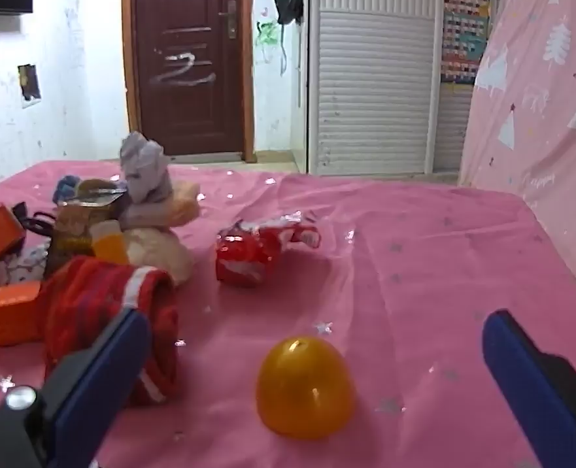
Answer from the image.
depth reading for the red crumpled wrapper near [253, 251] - 9 in
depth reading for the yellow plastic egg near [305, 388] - 5 in
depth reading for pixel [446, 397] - 6 in
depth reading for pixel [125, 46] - 95 in
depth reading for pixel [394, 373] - 7 in
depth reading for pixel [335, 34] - 77 in
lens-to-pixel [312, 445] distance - 5 in
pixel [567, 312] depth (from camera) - 8 in
